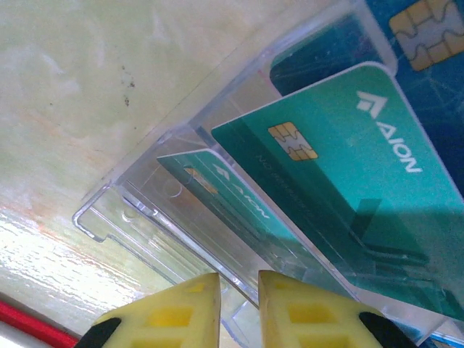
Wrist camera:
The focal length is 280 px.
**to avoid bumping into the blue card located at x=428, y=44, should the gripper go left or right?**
Left.

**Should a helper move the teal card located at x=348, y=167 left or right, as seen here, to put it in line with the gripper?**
Left.

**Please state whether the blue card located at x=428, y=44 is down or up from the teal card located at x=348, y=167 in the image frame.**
Up.

